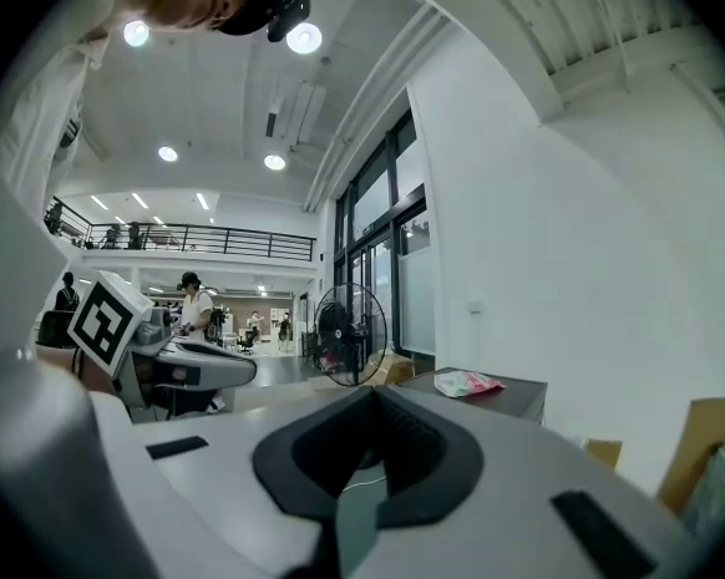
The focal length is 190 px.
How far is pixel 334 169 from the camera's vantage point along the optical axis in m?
4.050

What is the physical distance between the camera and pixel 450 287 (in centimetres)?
141.8

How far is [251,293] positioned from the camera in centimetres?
573.0

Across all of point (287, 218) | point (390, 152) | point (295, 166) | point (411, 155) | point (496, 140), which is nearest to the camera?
point (496, 140)

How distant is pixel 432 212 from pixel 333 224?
12.238ft

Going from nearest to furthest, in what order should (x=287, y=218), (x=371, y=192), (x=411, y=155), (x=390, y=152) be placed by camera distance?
(x=411, y=155), (x=390, y=152), (x=371, y=192), (x=287, y=218)

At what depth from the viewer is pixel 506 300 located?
3.239 feet

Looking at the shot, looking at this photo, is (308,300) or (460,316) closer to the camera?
(460,316)

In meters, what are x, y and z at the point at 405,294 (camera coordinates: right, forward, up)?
(0.571, 2.445, -0.065)

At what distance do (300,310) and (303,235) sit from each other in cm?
223.3

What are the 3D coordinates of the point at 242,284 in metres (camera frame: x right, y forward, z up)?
(-3.765, 5.371, 0.176)

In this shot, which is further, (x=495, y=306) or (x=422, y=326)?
(x=422, y=326)

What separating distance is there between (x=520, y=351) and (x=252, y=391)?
335.3cm

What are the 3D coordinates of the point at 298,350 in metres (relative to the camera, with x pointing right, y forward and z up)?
(-1.905, 5.249, -1.787)

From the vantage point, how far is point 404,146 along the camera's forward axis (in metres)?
2.596

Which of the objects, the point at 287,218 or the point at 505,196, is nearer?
the point at 505,196

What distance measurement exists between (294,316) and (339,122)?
17.234 feet

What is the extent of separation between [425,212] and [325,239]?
3122 mm

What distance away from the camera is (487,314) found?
110.3 centimetres

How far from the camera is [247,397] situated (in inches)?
87.87

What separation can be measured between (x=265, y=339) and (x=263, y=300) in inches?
50.00

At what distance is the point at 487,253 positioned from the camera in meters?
1.119

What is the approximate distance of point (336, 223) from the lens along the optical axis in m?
4.876
